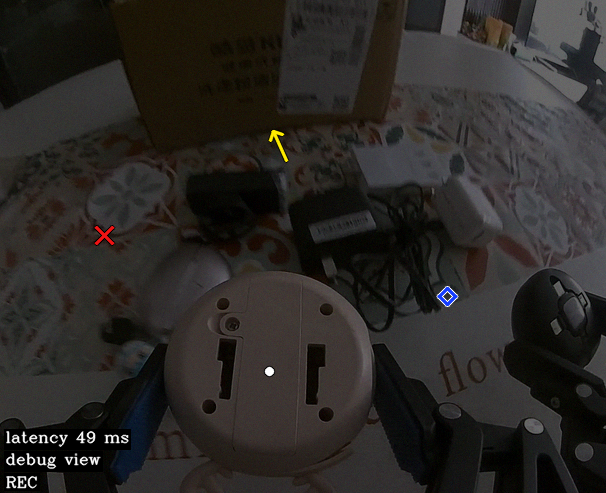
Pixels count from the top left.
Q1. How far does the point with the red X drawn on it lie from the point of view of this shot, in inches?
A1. 8 inches

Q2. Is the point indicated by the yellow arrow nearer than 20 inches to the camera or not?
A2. Yes

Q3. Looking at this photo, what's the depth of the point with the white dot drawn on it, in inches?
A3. 3 inches

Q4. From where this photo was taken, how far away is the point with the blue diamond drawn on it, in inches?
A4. 8 inches

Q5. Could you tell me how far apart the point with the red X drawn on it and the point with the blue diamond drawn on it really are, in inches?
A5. 10 inches

